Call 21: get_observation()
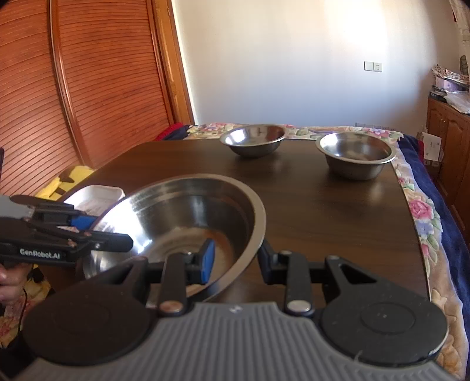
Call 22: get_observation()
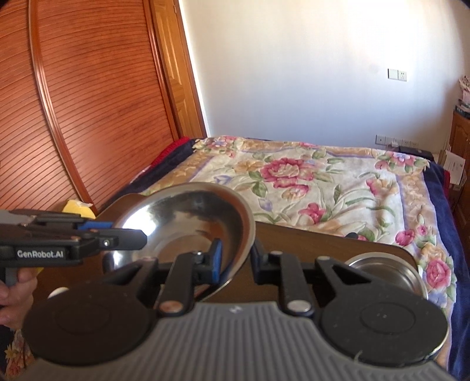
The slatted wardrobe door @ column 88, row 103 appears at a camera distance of 75.4 centimetres.
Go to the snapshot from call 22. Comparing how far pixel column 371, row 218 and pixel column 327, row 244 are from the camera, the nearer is pixel column 327, row 244.
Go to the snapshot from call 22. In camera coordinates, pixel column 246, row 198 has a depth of 89.7 centimetres.
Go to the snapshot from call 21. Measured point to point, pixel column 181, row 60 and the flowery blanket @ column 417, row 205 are 241.6 centimetres apart.
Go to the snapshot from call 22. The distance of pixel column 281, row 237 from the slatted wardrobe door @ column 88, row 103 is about 97.6 centimetres.
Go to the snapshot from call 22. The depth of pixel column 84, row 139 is 78.5 centimetres.
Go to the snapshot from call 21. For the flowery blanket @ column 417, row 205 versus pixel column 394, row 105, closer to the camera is the flowery blanket @ column 417, row 205.
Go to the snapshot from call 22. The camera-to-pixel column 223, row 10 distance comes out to 148.5 centimetres.
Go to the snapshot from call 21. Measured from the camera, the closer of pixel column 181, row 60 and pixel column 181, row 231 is pixel column 181, row 231.
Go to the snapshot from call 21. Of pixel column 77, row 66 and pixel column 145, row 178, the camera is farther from pixel column 77, row 66.
